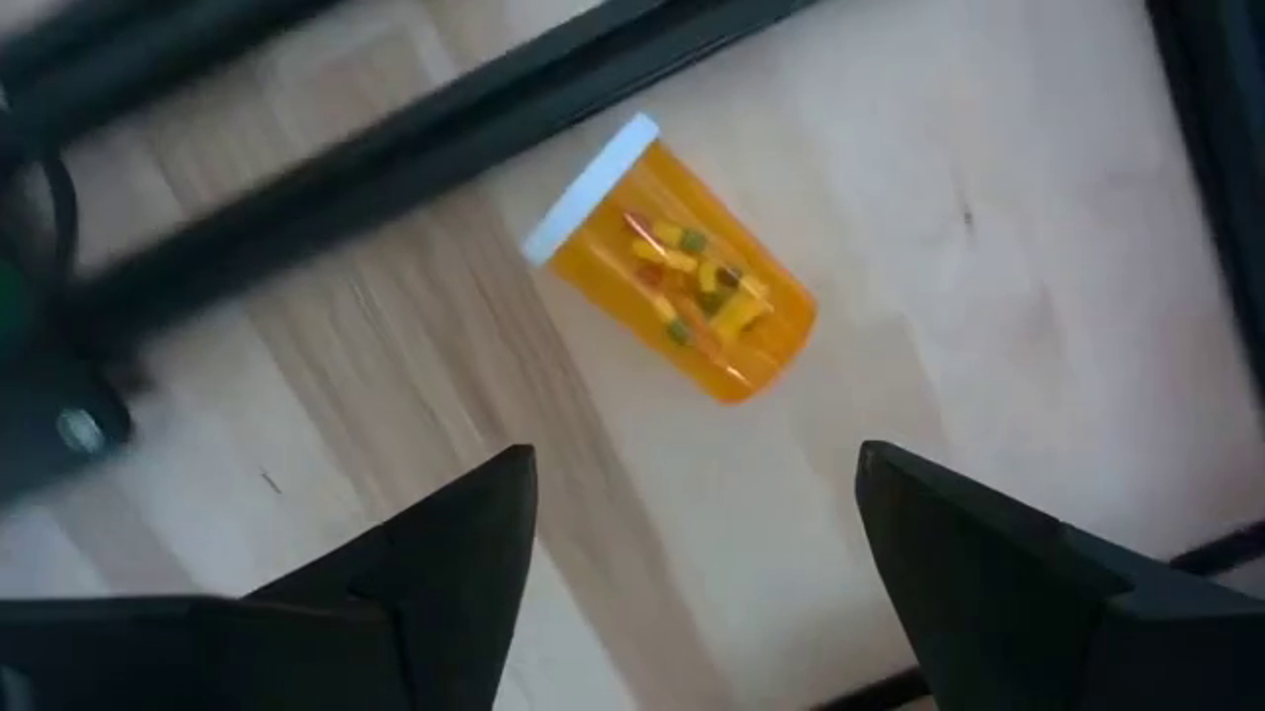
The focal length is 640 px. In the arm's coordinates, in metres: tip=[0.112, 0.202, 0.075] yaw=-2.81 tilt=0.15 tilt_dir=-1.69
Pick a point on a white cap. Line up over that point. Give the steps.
White cap: at (617, 158)
Going straight down, the gripper lands at: (653, 361)
Gap right in the picture ~ -0.012 m
Gap up in the picture ~ 0.056 m
Picture right, in the arm's axes = (cos(yaw), sin(yaw)) = (cos(-2.81), sin(-2.81)) = (-0.946, -0.326)
Picture up, in the arm's axes = (-sin(yaw), cos(yaw)) = (0.326, -0.946)
Move = gap right * picture right + gap up * picture up = -0.012 * (-0.946, -0.326) + 0.056 * (0.326, -0.946) = (0.030, -0.049) m
Target = tip + move = (0.112, 0.202) + (0.030, -0.049) = (0.142, 0.153) m
Distance to move = sqrt(0.030**2 + (-0.049)**2) = 0.057 m
Already lined up (within 0.02 m)? 0.057 >= 0.02, so no
